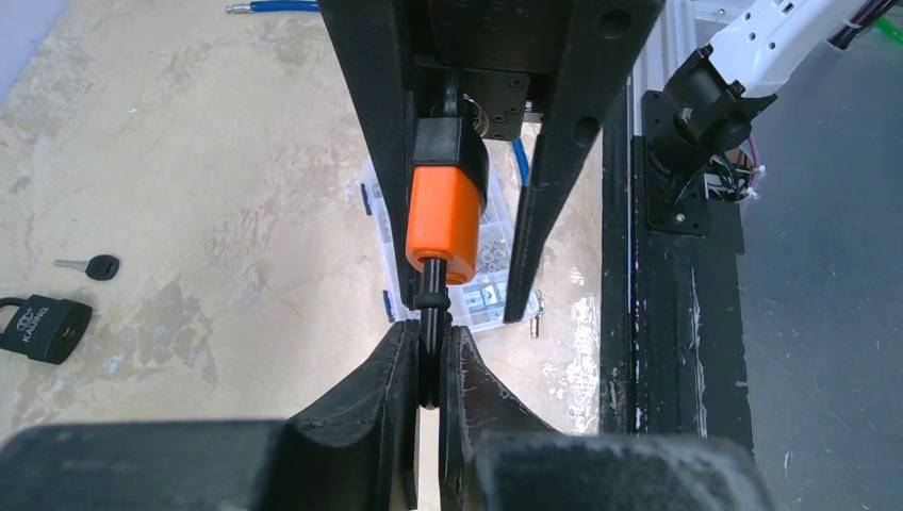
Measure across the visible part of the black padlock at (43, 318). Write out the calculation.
True size ~ 5.7 cm
Endpoints: (38, 359), (47, 297)
Size in pixels = sqrt((47 - 38)**2 + (359 - 297)**2) = 63 px
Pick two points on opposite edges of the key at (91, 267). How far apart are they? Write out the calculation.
True size ~ 5.3 cm
Endpoints: (66, 267), (118, 267)
Size in pixels = 118 - 66 = 52 px
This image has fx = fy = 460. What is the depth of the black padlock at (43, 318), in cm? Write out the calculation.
Depth = focal length * true size / size in pixels = 460 * 5.7 / 63 = 41.6 cm
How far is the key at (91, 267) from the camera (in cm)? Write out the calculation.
Depth = focal length * true size / size in pixels = 460 * 5.3 / 52 = 46.9 cm
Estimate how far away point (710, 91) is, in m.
0.429
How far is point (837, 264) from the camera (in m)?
0.515
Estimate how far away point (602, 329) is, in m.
0.476
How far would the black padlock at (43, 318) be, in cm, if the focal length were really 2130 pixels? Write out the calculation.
Depth = focal length * true size / size in pixels = 2130 * 5.7 / 63 = 192.7 cm
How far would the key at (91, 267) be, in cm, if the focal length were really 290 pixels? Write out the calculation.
Depth = focal length * true size / size in pixels = 290 * 5.3 / 52 = 29.6 cm
